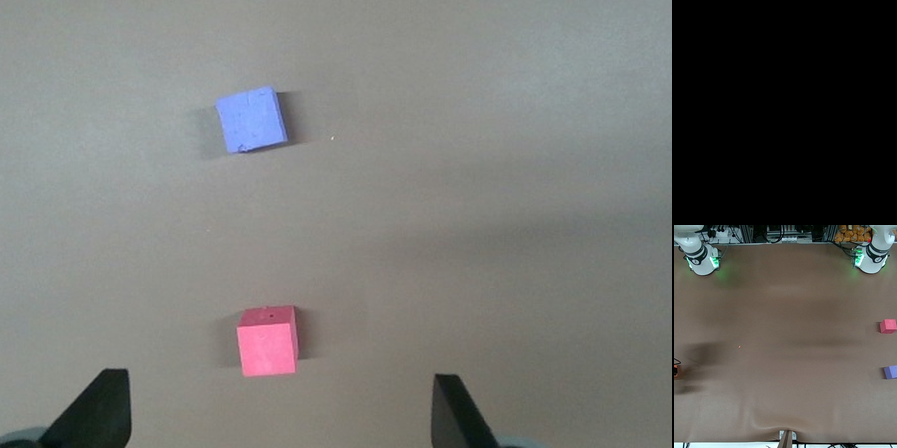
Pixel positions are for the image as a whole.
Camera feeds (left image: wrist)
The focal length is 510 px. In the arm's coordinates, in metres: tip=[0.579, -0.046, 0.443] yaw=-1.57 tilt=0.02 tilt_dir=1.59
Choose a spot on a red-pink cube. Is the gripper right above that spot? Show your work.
Red-pink cube: at (267, 344)
Spot straight below the gripper: (315, 228)
Offset right in the image ≈ -0.055 m
Offset up in the image ≈ -0.124 m
Image right, in the arm's axes = (cos(yaw), sin(yaw)) = (cos(-1.57), sin(-1.57)) = (0.001, -1.000)
Image up, in the arm's axes = (-sin(yaw), cos(yaw)) = (1.000, 0.001)
Move = offset right × image right + offset up × image up = -0.055 × (0.001, -1.000) + (-0.124) × (1.000, 0.001) = (-0.124, 0.055) m
New position = tip + move = (0.579, -0.046) + (-0.124, 0.055) = (0.455, 0.009) m
Distance to move = √((-0.124)² + 0.055²) = 0.136 m
Lined up (within 0.02 m)? 0.136 ≥ 0.02, so no
